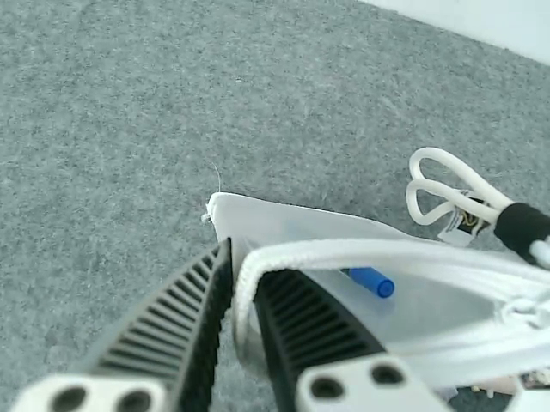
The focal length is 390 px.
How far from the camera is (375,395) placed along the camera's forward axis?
72 millimetres

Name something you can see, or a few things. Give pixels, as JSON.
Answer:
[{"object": "white cord", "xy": [441, 182]}]

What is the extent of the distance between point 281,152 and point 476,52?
298 millimetres

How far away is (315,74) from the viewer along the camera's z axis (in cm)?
43.7

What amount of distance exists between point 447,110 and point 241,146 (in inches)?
9.50

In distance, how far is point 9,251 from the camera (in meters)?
0.319

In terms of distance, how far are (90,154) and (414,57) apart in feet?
1.247

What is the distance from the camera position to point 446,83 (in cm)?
45.8

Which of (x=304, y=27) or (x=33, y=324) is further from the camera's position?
(x=304, y=27)

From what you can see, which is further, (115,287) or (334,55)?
(334,55)

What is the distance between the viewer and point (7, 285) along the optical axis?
30.9 cm

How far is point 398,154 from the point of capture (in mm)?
407

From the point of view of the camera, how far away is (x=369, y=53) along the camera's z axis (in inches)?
18.20

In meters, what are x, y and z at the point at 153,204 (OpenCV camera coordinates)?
(-0.110, -0.003, 0.348)

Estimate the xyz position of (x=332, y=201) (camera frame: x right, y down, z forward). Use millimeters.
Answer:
(54, -7, 372)

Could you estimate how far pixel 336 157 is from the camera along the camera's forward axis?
39.4 centimetres

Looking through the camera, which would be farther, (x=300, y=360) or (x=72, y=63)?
(x=72, y=63)

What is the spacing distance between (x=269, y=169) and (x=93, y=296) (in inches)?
7.44
